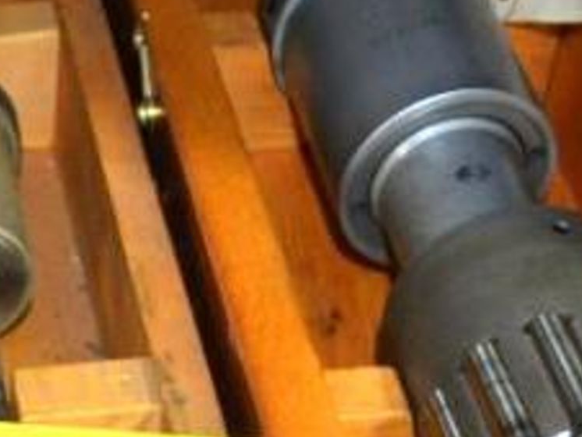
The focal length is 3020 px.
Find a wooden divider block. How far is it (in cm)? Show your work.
Position in the image: (93, 395)
Opposite edges: (14, 393), (161, 395)
Size in the image = √((161 − 14)² + (395 − 393)²) = 147 px
Physical size ≈ 3.8 cm
Distance from the camera = focal length × physical size / size in the image = 3020 × 3.8 / 147 = 78.1 cm
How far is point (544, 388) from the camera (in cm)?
73.7
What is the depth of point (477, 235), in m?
0.780
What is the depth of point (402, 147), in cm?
81.6
